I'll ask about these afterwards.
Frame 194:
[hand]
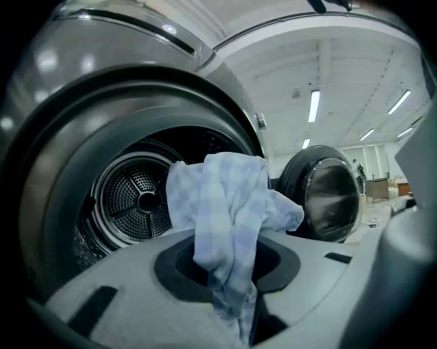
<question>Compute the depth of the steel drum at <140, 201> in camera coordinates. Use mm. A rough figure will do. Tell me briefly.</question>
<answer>Maybe 407 millimetres.</answer>
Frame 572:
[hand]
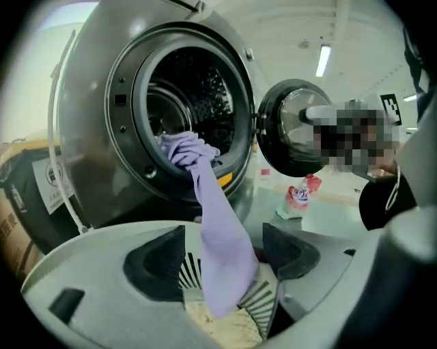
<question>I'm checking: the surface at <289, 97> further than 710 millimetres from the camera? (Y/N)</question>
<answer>N</answer>
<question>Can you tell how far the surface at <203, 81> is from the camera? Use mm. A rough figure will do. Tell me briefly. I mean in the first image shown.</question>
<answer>101 millimetres.</answer>
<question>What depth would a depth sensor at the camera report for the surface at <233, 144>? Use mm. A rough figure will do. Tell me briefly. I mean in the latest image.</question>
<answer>449 millimetres, roughly.</answer>
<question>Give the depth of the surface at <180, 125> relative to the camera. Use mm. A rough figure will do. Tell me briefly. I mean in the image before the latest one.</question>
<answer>That's 95 millimetres.</answer>
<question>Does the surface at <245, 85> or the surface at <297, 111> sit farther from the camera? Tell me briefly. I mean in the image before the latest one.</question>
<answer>The surface at <297, 111> is deeper.</answer>
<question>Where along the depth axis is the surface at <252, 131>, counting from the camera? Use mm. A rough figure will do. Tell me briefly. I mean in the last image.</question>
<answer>Estimated at 405 millimetres.</answer>
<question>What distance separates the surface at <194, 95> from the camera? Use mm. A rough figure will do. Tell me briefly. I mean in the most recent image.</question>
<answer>Around 529 millimetres.</answer>
